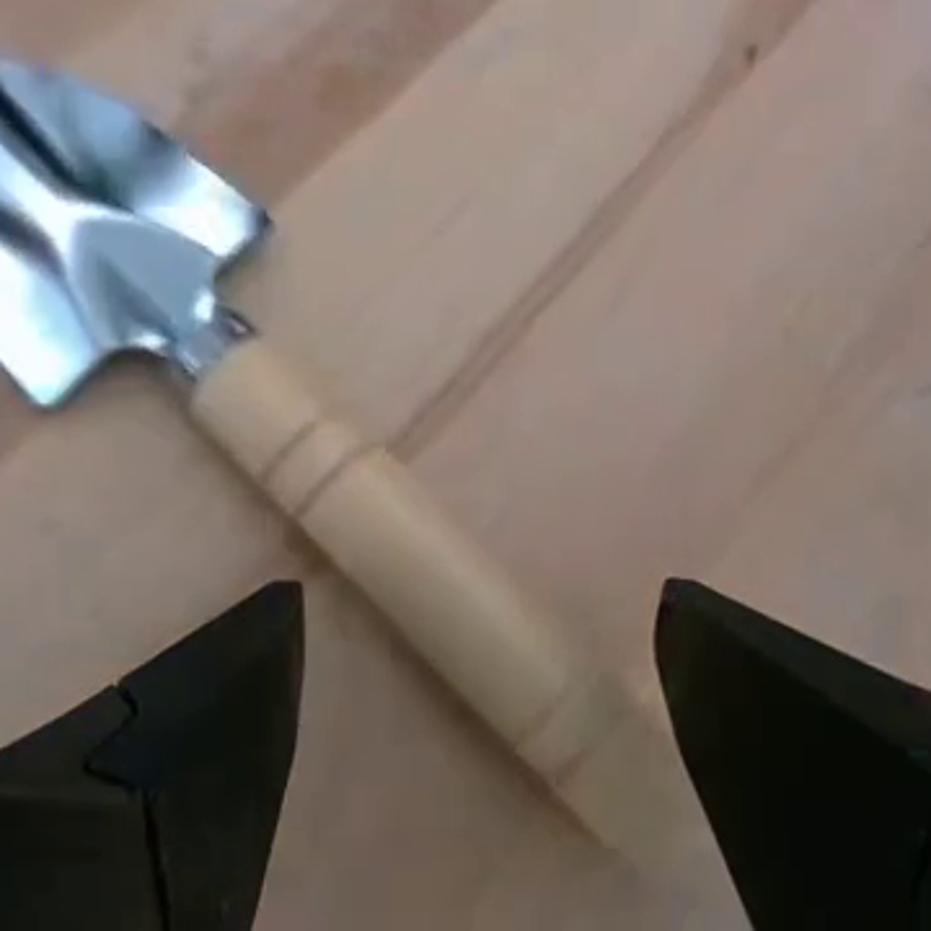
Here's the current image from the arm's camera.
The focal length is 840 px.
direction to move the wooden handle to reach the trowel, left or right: left
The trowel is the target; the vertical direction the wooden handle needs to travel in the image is up.
